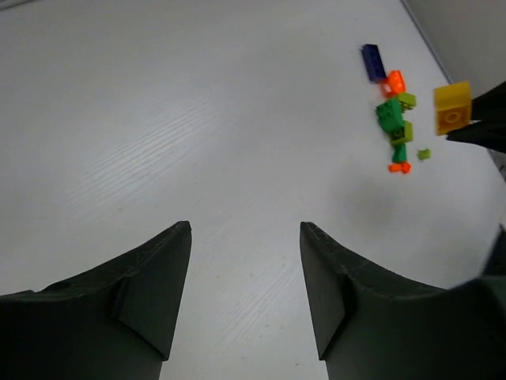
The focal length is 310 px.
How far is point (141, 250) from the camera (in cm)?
10.4
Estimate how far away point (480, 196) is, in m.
0.635
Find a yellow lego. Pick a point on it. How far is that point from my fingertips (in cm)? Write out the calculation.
Where the fingertips would meet: pixel (243, 228), depth ≈ 14.9 cm
Yellow lego: pixel (452, 99), depth ≈ 31.1 cm
Ahead = object depth - fingertip depth = 31.1 - 14.9 = 16.2 cm
Right of the fingertips ≈ 20.7 cm
Down from the fingertips ≈ -11.3 cm
Total distance = sqrt(ahead^2 + right^2 + down^2) = sqrt(16.2^2 + 20.7^2 + (-11.3)^2) = 28.6 cm
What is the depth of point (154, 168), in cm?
32.8
